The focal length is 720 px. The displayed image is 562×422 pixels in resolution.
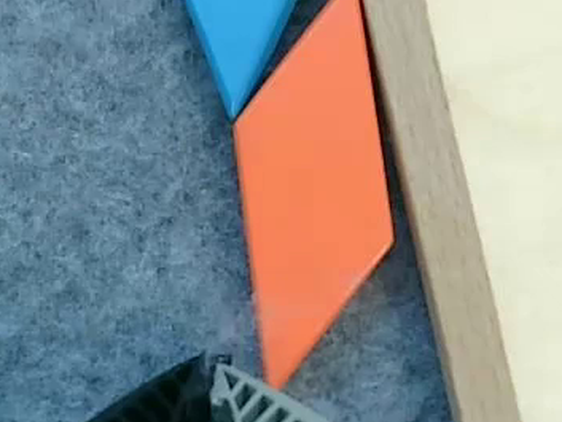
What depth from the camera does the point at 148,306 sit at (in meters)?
0.13

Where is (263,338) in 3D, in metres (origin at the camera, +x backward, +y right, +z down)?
(-0.121, -0.003, 0.022)

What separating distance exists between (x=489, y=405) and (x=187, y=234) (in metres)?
0.06

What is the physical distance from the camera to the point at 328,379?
12.8 cm

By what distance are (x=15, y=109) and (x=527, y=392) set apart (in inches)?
4.22

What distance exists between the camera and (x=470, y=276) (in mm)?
121

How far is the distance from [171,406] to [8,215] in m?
0.05

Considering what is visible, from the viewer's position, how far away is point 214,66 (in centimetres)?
12.9

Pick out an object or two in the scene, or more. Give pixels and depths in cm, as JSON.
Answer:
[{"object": "orange parallelogram", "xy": [312, 185], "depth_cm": 12.4}]

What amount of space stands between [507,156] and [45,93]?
86 millimetres

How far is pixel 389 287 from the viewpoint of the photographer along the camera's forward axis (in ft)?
0.43

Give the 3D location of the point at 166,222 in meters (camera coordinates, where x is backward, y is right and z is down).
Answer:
(-0.133, -0.021, 0.002)

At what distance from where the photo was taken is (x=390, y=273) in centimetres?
13.0

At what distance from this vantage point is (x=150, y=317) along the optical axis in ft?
0.43

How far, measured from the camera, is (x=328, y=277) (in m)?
0.12
